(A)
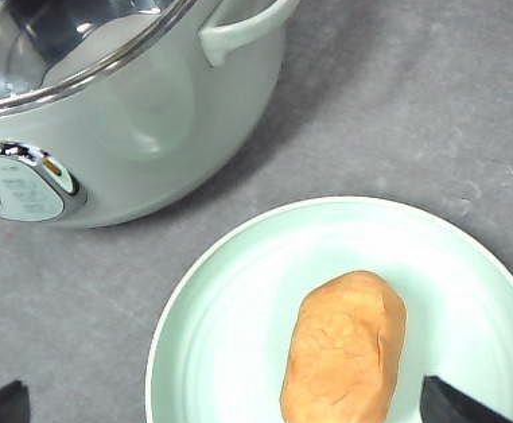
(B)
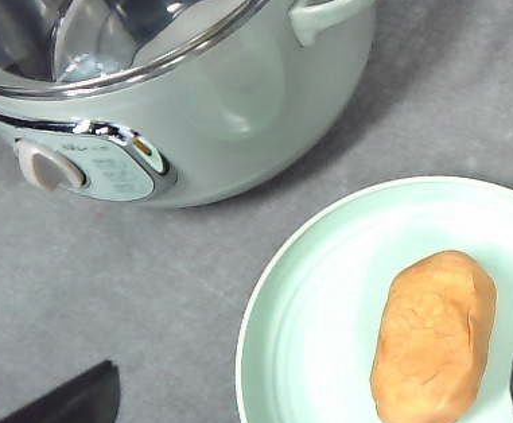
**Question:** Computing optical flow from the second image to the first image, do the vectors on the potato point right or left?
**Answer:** left

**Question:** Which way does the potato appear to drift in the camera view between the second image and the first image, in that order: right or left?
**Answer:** left

